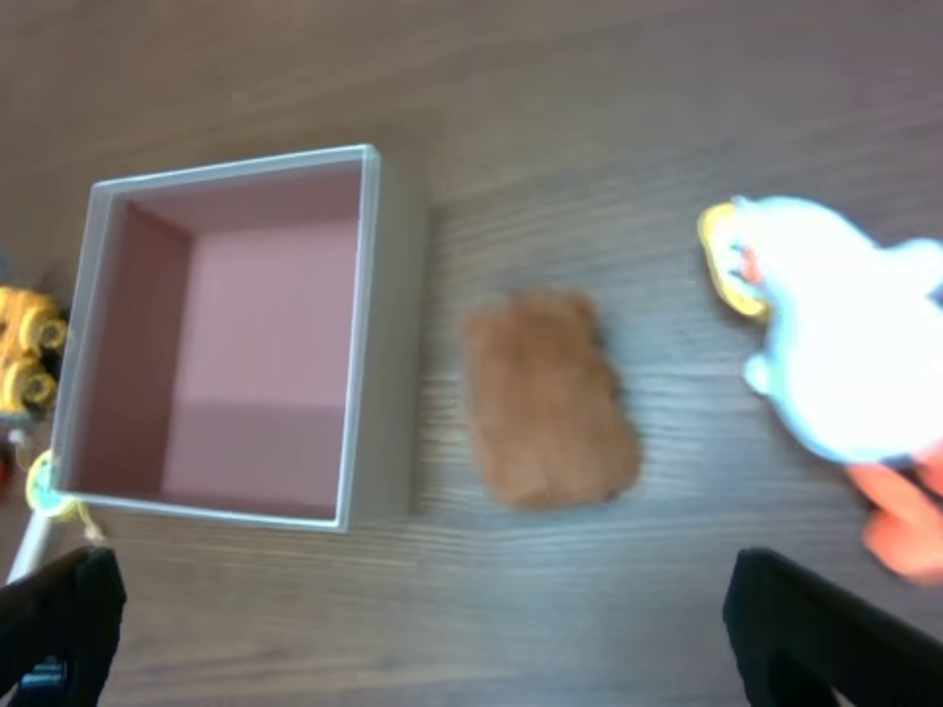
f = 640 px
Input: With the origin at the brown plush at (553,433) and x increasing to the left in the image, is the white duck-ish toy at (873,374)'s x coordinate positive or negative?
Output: negative
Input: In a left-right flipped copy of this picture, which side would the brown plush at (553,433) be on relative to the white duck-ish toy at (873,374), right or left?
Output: right
